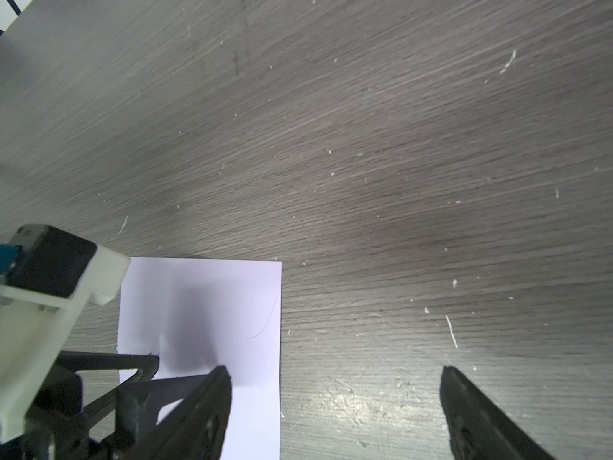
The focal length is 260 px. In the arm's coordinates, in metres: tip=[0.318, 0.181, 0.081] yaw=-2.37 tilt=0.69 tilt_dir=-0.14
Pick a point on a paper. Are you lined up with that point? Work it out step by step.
Paper: pixel (199, 309)
Spot straight below the gripper: (383, 328)
Error right in the image ≈ -0.156 m
Error up in the image ≈ -0.002 m
Image right, in the arm's axes = (cos(yaw), sin(yaw)) = (cos(-2.37), sin(-2.37)) = (-0.717, -0.697)
Image up, in the arm's axes = (-sin(yaw), cos(yaw)) = (0.697, -0.717)
Move = error right × image right + error up × image up = -0.156 × (-0.717, -0.697) + (-0.002) × (0.697, -0.717) = (0.110, 0.110) m
Goal = tip + move = (0.318, 0.181) + (0.110, 0.110) = (0.428, 0.291) m
Distance to move = √(0.110² + 0.110²) = 0.156 m
Lined up (within 0.02 m)? 0.156 ≥ 0.02, so no
